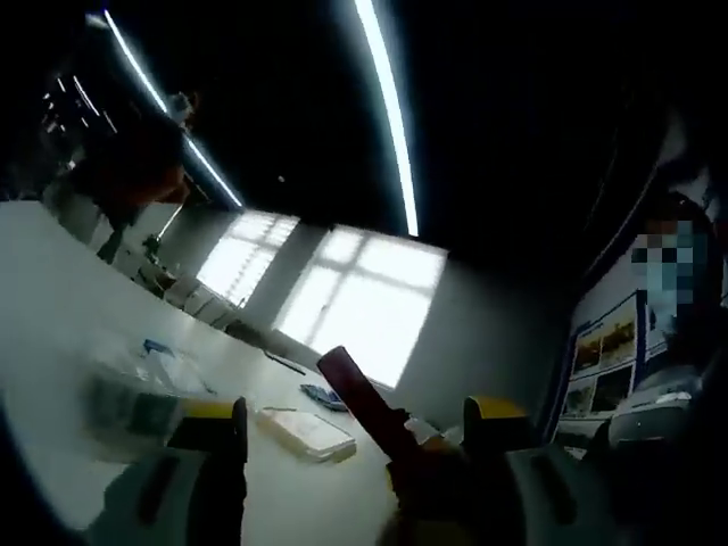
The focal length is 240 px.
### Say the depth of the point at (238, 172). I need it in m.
3.894m

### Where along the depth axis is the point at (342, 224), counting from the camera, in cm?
367.9cm

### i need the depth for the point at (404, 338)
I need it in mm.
2604mm

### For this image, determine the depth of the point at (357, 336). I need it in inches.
109.4in

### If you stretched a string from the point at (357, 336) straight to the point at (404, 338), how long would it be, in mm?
548mm

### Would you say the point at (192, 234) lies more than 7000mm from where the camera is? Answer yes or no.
no

